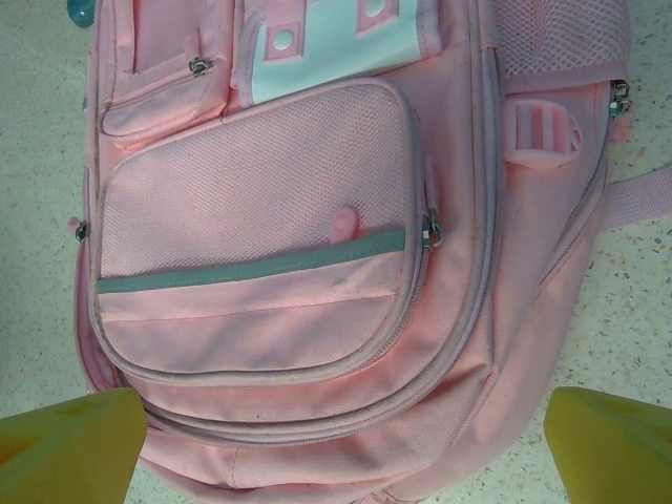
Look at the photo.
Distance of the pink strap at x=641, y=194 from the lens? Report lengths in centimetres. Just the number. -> 23.1
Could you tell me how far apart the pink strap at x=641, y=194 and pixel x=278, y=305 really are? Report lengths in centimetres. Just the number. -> 21.2
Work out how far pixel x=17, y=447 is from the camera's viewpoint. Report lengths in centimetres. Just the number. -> 7.0
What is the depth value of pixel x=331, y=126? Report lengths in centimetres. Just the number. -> 19.8
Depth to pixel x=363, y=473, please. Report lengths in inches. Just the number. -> 7.1
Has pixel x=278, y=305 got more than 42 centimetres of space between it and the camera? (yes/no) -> no
